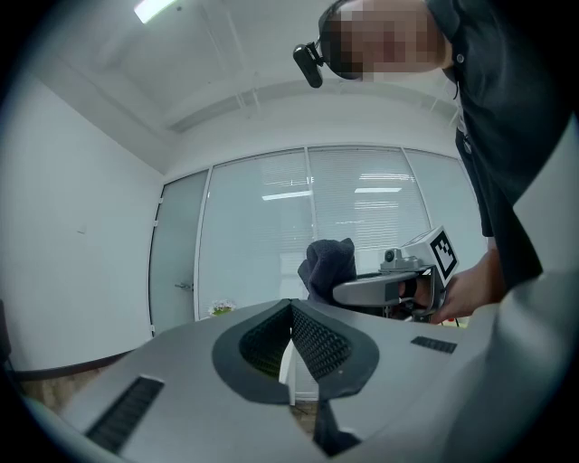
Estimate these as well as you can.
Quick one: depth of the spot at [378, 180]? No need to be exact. around 101 cm
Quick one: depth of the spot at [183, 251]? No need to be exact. around 119 cm
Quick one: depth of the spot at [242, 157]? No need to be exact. around 130 cm
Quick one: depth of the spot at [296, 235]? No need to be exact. around 103 cm
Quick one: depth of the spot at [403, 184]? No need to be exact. around 96 cm
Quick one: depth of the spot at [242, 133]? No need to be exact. around 140 cm
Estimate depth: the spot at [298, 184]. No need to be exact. around 113 cm
